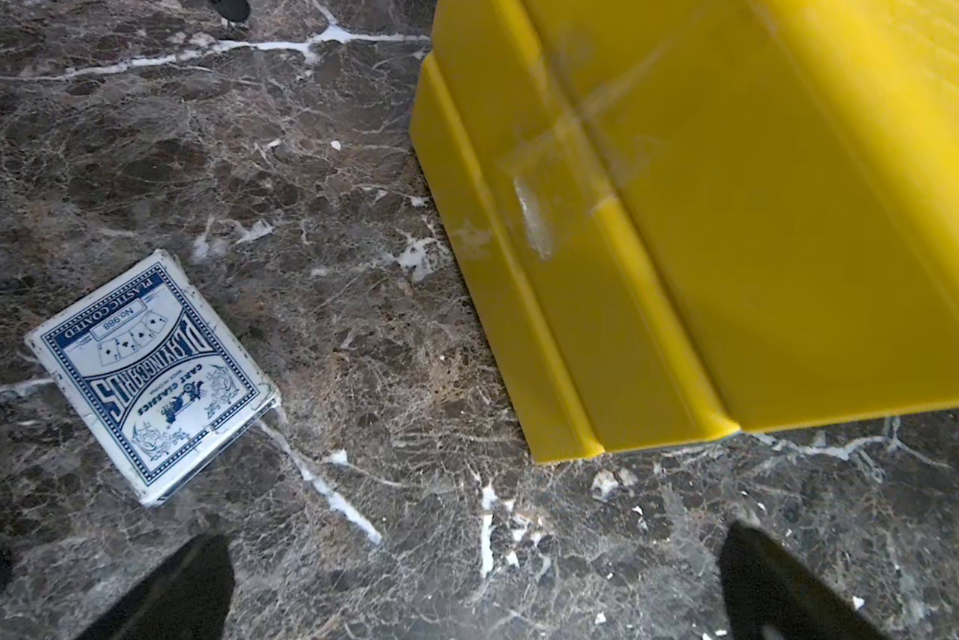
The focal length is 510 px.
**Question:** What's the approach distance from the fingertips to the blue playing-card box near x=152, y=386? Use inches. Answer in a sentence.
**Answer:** Measured along the approach axis, the fingertips are short of the blue playing-card box near x=152, y=386 by 4.6 inches.

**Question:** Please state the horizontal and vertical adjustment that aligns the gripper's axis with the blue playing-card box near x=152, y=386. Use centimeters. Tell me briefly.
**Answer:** The gripper should go 14.2 centimeters left and 6.0 centimeters down.

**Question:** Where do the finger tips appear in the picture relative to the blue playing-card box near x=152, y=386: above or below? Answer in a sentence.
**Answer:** The finger tips appear below the blue playing-card box near x=152, y=386 in the picture.

